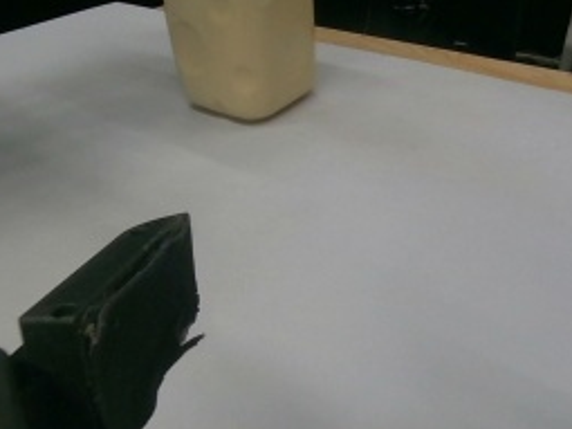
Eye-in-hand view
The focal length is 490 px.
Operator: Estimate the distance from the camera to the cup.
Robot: 30.9 centimetres.
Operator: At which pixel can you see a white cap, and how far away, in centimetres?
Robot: I'd need a view that shows the white cap, and this one doesn't.
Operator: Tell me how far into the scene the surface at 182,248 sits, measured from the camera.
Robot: 8.9 centimetres.
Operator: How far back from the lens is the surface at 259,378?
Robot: Approximately 18.8 centimetres.
